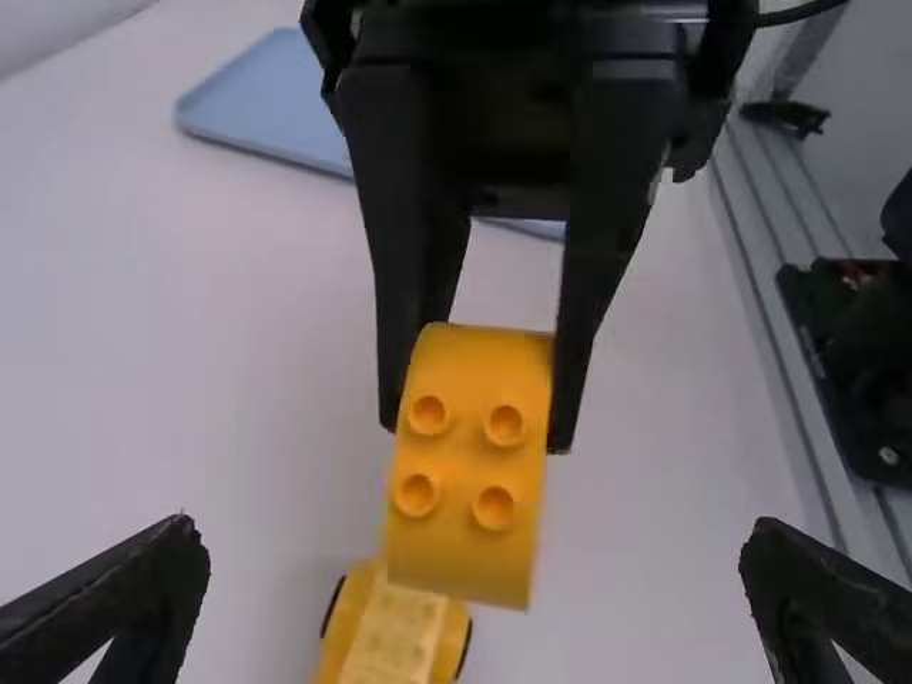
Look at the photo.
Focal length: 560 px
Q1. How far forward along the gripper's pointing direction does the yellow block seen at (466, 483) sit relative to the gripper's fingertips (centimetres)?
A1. 1.7 centimetres.

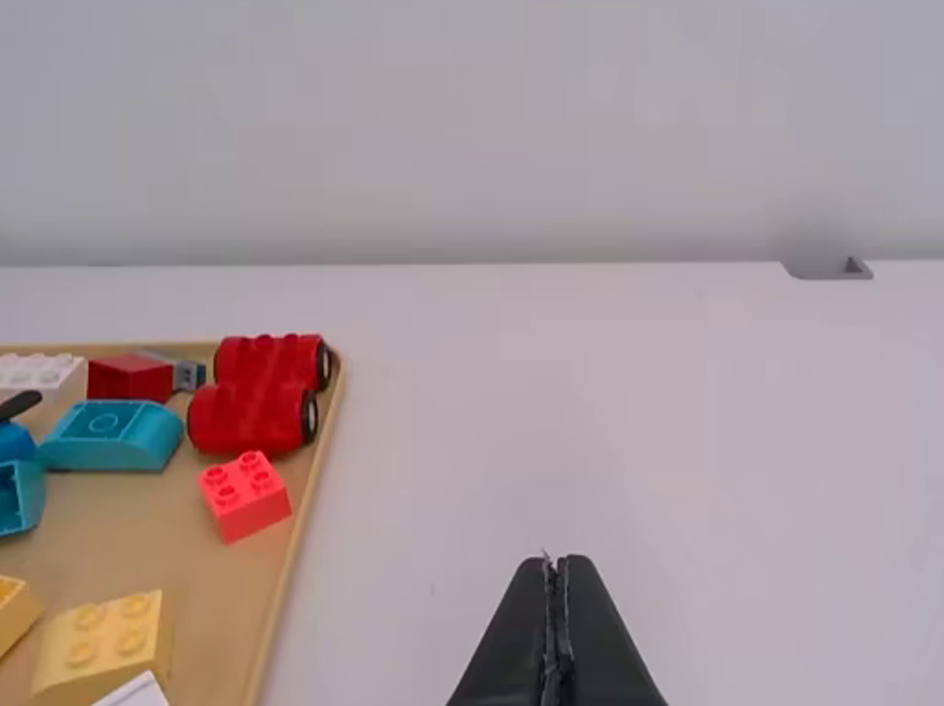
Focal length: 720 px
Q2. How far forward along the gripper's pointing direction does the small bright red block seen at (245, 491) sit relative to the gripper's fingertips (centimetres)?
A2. 19.6 centimetres.

